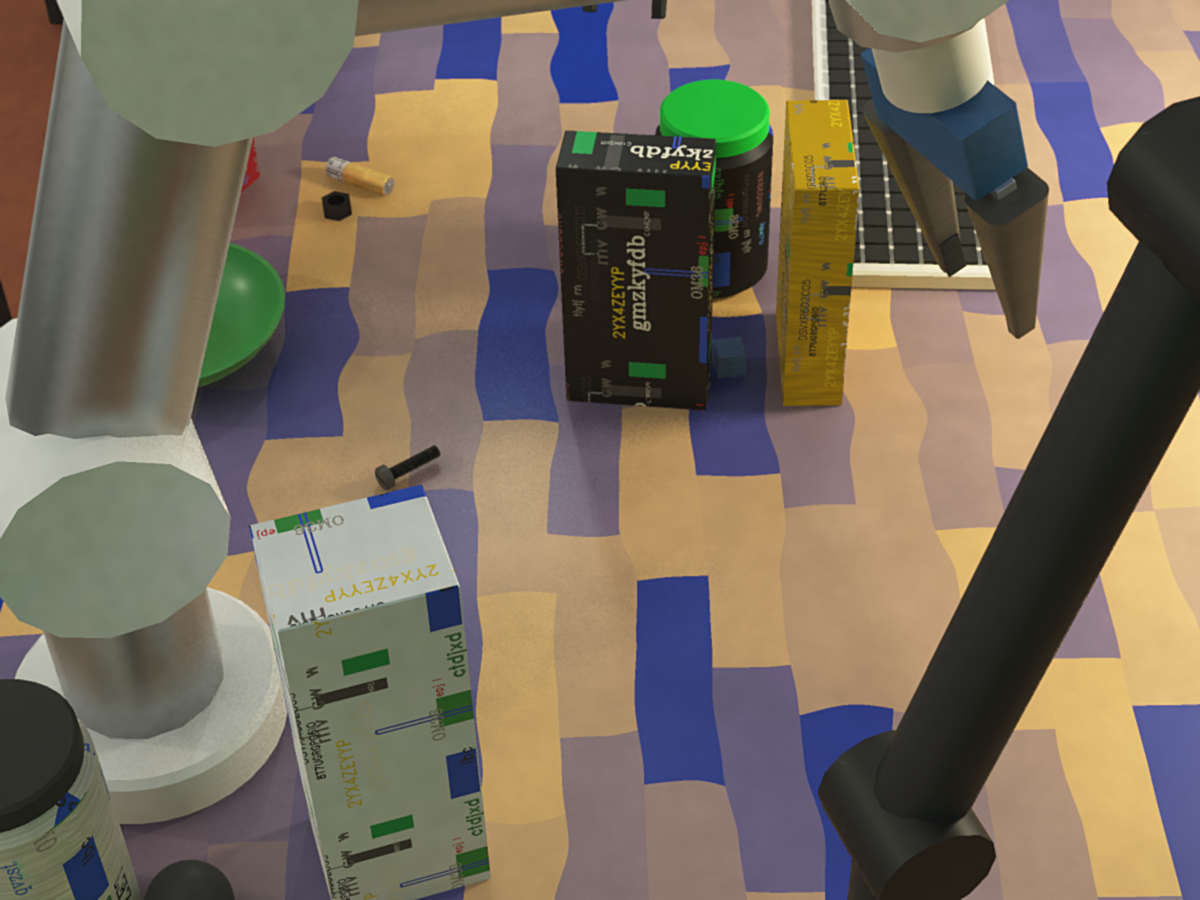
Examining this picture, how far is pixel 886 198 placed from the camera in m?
1.352

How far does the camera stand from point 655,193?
1.113 meters

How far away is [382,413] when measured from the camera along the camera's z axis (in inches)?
48.31

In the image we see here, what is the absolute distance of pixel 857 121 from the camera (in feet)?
4.638

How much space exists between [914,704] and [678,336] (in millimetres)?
443

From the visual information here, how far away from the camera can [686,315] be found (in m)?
1.171

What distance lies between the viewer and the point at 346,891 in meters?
0.948

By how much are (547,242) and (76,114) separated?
1.918 feet

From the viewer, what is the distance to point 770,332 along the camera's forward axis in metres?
1.274

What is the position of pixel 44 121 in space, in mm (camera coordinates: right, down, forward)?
(-826, -488, 2956)

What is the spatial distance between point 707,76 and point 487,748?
0.644 m

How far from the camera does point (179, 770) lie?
988 mm

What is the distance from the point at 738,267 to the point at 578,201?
187mm

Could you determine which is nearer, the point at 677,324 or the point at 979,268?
the point at 677,324

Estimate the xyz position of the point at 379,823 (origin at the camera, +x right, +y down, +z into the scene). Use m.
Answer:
(-0.102, 0.173, 0.921)

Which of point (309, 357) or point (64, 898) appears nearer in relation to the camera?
point (64, 898)

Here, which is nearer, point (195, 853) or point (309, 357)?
point (195, 853)
